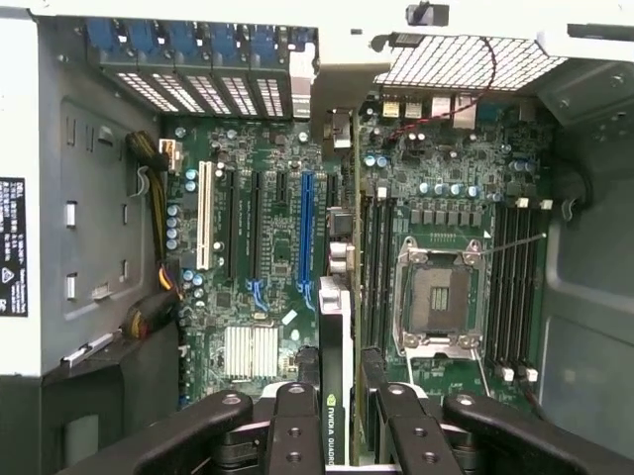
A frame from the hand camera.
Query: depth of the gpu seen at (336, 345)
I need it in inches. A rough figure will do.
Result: roughly 5 inches
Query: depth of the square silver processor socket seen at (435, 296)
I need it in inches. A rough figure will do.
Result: roughly 13 inches
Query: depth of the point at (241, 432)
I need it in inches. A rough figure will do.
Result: roughly 4 inches
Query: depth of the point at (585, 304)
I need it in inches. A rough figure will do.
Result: roughly 11 inches
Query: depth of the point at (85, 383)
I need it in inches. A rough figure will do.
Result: roughly 8 inches
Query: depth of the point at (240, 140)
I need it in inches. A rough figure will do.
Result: roughly 13 inches
